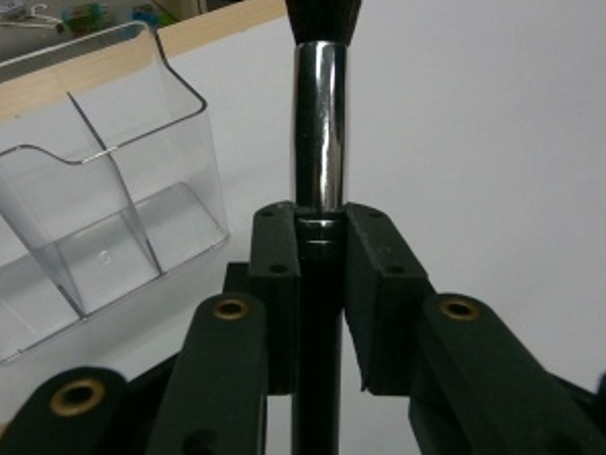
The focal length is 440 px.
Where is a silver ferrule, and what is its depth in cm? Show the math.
Position in the image: (321, 56)
Opposite edges: (317, 211), (321, 41)
Apparent size = √((321 - 317)² + (211 - 41)²) = 170 px
Physical size ≈ 3.2 cm
Depth = focal length × physical size / apparent size = 440 × 3.2 / 170 = 8.3 cm
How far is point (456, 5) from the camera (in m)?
0.400
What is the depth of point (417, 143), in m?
0.283
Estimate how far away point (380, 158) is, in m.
0.275
